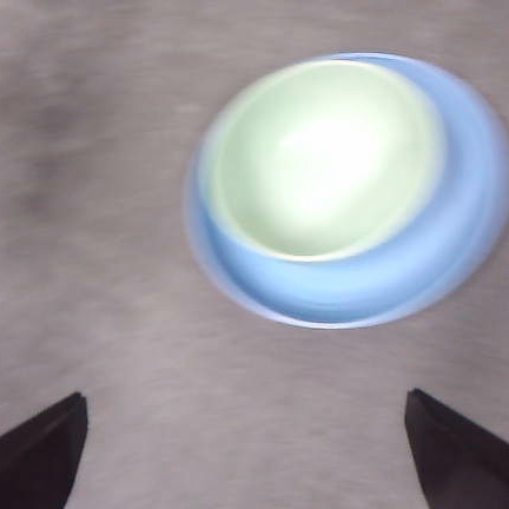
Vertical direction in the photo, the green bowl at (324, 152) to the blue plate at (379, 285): down.
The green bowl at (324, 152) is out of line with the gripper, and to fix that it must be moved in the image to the left.
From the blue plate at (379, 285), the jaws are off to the left as seen in the photo.
